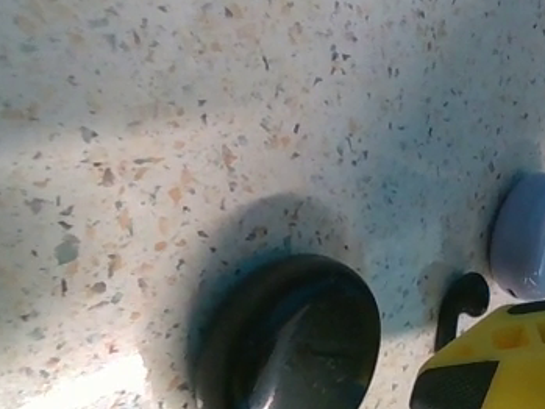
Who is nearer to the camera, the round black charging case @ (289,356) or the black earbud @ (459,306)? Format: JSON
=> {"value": "round black charging case"}
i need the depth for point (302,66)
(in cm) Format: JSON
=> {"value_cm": 13.8}
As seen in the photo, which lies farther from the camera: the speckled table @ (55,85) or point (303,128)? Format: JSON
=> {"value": "point (303,128)"}
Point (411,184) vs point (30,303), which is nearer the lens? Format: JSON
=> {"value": "point (30,303)"}
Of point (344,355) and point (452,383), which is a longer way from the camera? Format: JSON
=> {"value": "point (452,383)"}
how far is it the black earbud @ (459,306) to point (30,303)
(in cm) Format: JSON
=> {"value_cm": 14.5}
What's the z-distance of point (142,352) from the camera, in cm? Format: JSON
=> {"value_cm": 12.3}
